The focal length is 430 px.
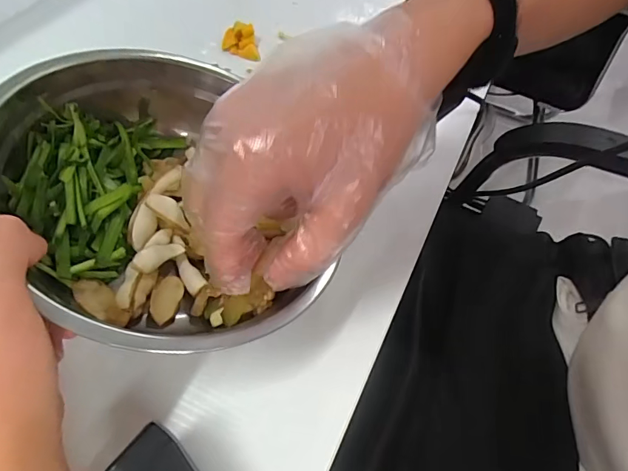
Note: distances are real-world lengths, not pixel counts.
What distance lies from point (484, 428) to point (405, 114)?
0.39 m

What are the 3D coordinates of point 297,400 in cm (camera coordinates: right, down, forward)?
(-1.0, 9.7, 25.3)

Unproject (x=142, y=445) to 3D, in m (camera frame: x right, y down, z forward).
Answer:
(-0.076, 0.092, 0.190)

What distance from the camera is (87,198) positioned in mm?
253

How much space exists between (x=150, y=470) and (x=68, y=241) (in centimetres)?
12.8

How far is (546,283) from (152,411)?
39.8cm

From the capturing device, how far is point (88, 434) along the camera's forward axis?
232mm

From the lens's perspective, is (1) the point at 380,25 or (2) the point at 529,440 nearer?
(1) the point at 380,25

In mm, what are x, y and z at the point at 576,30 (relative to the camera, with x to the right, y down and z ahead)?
(175, -137, 288)

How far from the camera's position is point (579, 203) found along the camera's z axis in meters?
1.20

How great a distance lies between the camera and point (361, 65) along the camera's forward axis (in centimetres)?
17.7

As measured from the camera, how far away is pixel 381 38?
0.18 metres

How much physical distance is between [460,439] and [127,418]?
34.4 centimetres

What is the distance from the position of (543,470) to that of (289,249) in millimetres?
381

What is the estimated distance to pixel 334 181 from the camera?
186mm

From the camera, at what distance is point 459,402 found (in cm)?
45.6

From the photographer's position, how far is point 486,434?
0.44m

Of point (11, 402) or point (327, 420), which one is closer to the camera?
point (11, 402)

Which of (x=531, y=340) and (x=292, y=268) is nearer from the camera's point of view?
(x=292, y=268)

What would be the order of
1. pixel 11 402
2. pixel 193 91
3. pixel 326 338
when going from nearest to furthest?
1. pixel 11 402
2. pixel 326 338
3. pixel 193 91

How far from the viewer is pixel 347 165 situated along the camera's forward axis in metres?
0.18

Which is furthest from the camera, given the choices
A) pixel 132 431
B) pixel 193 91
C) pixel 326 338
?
pixel 193 91

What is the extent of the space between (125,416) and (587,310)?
1.342ft
